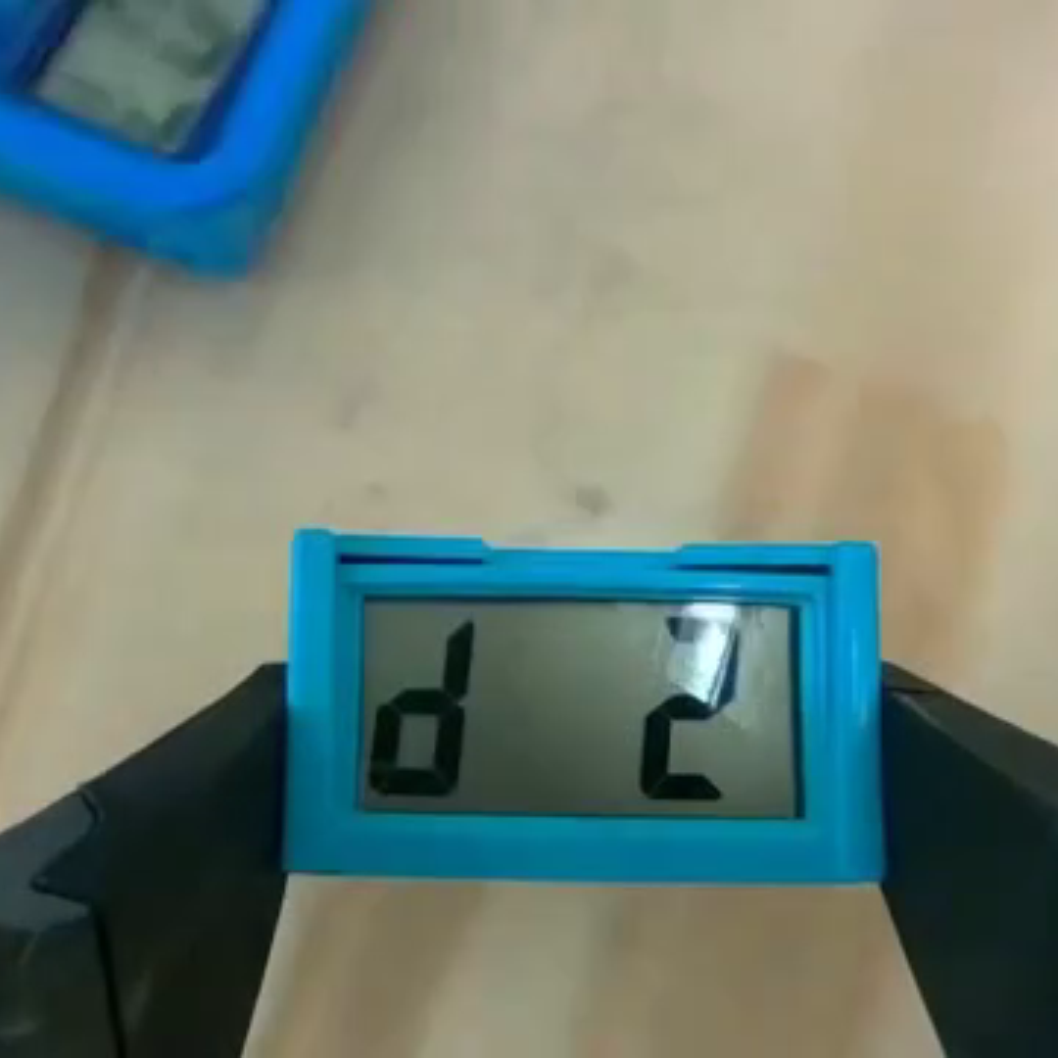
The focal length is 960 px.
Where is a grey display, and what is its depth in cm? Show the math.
Location: (551, 706)
Opposite edges: (364, 704), (796, 712)
Size in the image = √((796 - 364)² + (712 - 704)²) = 432 px
Real size ≈ 4.2 cm
Depth = focal length × real size / size in the image = 960 × 4.2 / 432 = 9.3 cm
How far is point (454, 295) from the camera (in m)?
0.147
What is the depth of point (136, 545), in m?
0.139
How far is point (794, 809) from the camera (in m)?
0.092
